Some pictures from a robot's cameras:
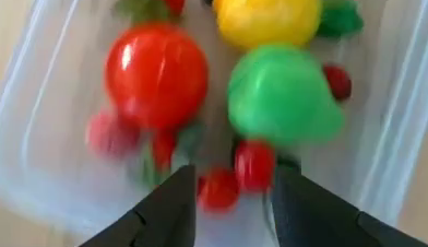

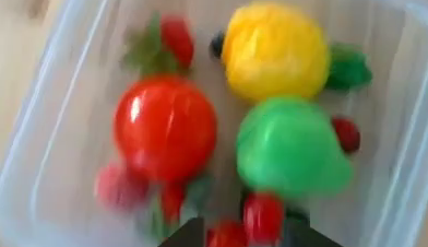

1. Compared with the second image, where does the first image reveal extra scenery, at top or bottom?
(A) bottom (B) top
(A)
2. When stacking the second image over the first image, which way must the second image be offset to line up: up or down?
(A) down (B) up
(B)
